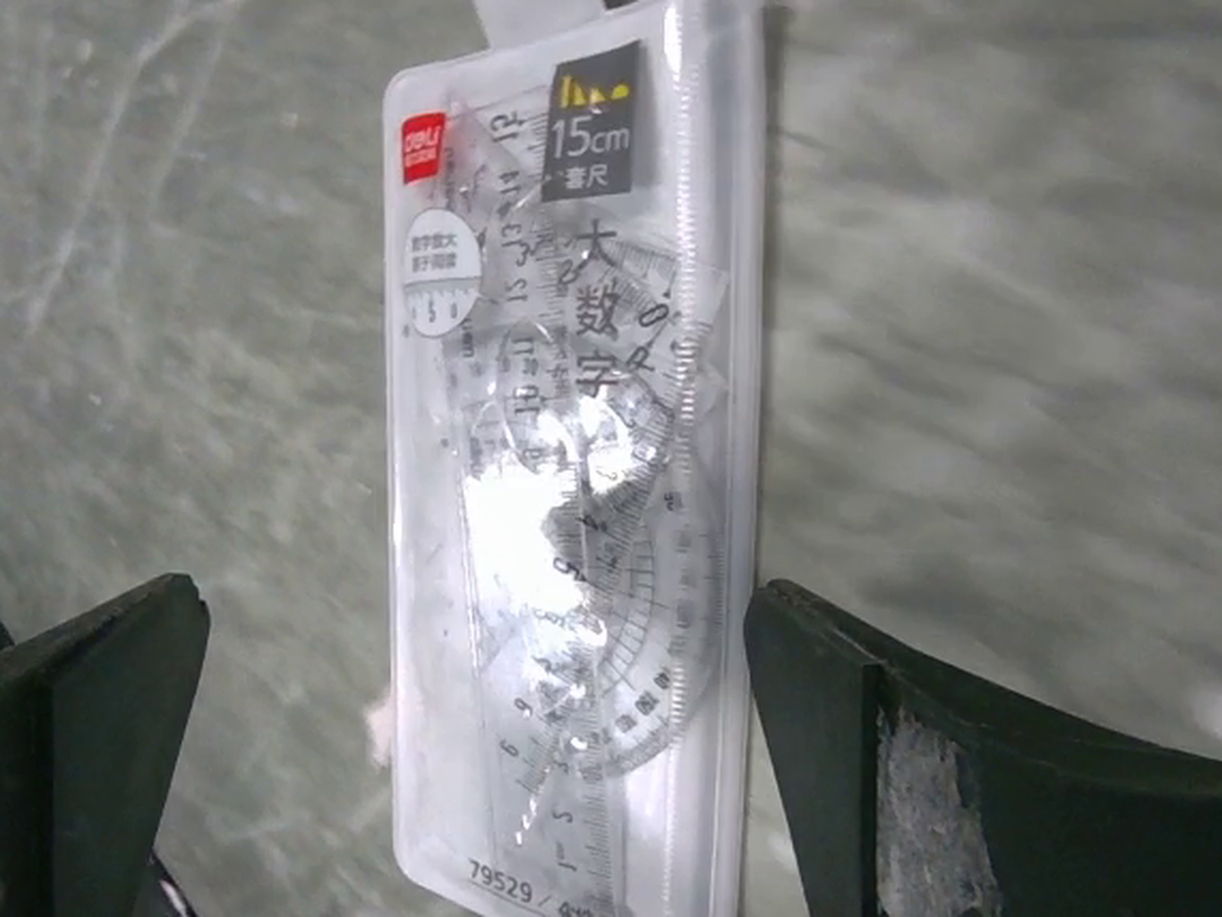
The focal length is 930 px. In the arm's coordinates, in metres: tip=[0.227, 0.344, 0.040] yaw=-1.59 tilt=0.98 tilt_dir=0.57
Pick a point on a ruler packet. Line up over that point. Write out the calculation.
Ruler packet: pixel (584, 471)
Going straight down, the gripper lands at: (592, 570)
Gap right in the picture ≈ -0.001 m
Gap up in the picture ≈ 0.019 m
Picture right, in the arm's axes = (cos(yaw), sin(yaw)) = (cos(-1.59), sin(-1.59)) = (-0.019, -1.000)
Picture up, in the arm's axes = (-sin(yaw), cos(yaw)) = (1.000, -0.019)
Move = gap right · picture right + gap up · picture up = -0.001 · (-0.019, -1.000) + 0.019 · (1.000, -0.019) = (0.019, 0.001) m
Target = tip + move = (0.227, 0.344) + (0.019, 0.001) = (0.246, 0.345) m
Length of the move = √(0.019² + 0.001²) = 0.019 m
Lined up already (within 0.02 m)? 0.019 < 0.02, so yes
